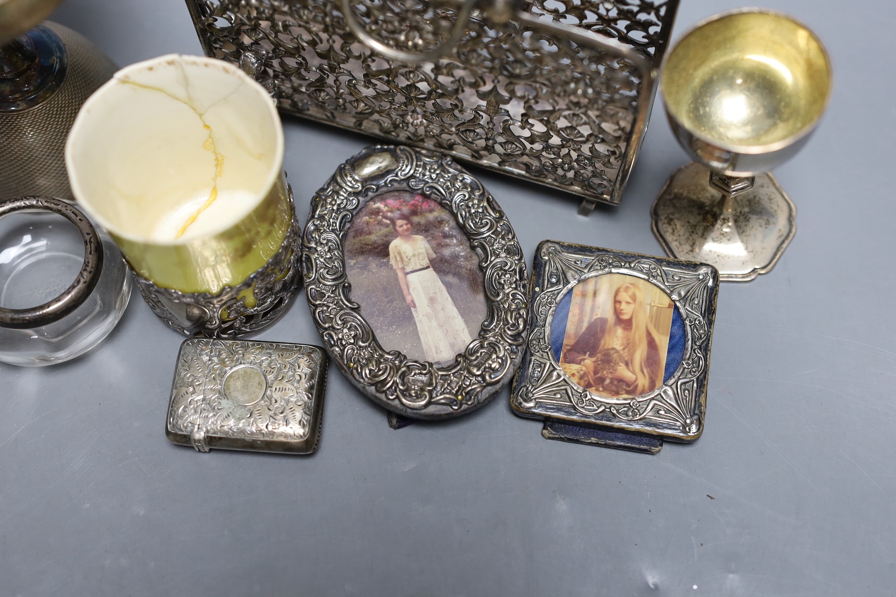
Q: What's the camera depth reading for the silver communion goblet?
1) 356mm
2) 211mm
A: 1
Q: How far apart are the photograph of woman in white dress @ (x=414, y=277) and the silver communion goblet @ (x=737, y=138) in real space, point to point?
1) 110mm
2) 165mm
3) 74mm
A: 1
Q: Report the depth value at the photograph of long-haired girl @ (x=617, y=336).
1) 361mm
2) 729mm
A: 1
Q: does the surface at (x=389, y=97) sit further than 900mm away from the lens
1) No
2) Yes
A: 1
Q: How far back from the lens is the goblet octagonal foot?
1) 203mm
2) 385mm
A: 2
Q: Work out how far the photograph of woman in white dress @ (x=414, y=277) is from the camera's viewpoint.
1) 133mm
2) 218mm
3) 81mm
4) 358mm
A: 4
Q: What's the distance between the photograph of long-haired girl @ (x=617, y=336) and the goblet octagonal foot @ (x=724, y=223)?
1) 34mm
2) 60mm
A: 2
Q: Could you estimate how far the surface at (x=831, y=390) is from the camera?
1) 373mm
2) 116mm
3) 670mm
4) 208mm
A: 1
